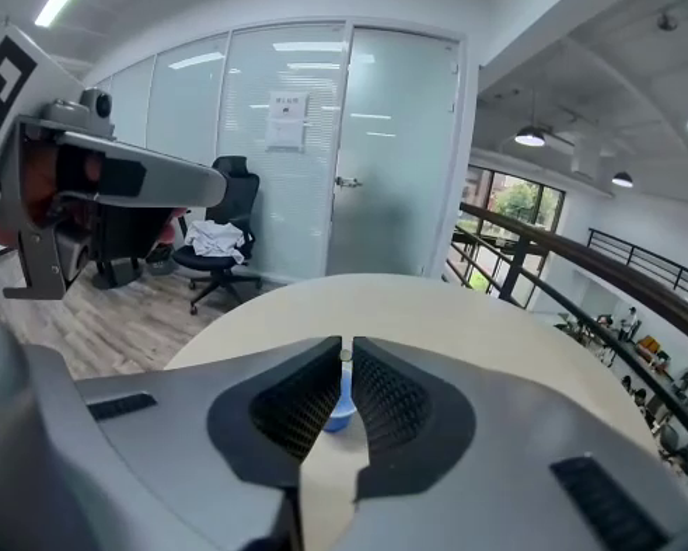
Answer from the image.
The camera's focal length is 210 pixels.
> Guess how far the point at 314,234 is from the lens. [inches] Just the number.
72.6
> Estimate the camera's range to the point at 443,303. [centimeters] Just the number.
62.3
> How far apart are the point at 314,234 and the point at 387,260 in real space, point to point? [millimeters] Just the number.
693
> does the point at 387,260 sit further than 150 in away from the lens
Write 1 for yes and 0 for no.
0
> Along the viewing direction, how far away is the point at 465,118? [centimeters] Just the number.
120.2
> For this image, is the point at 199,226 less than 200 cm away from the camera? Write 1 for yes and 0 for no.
1
